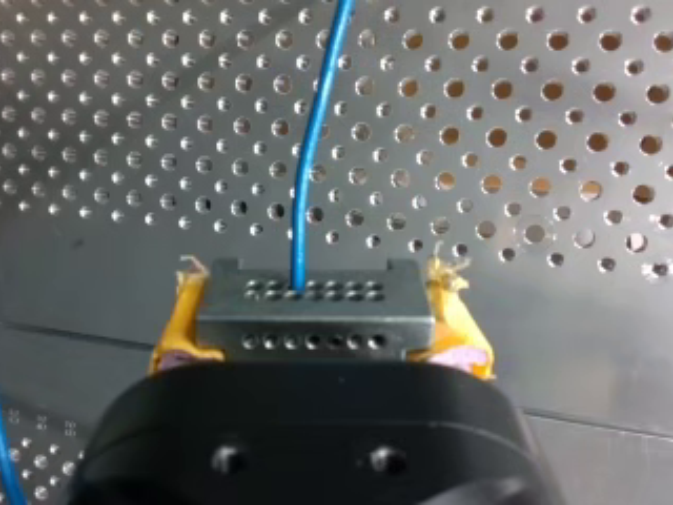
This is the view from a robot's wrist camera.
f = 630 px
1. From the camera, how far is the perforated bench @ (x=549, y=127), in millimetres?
About 271 mm.
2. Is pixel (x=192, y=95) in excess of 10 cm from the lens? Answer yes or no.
Yes.
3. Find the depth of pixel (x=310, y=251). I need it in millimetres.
About 306 mm.
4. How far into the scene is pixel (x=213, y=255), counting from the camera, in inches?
About 12.6 in.
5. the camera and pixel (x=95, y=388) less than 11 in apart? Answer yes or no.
No.
